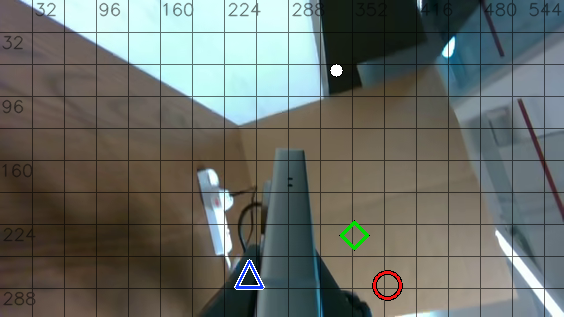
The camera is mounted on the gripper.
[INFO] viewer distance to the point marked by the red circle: 963 mm
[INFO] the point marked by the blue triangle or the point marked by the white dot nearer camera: the point marked by the blue triangle
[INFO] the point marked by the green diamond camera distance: 1009 mm
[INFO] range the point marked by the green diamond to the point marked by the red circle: 193 mm
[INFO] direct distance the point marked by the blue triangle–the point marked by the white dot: 980 mm
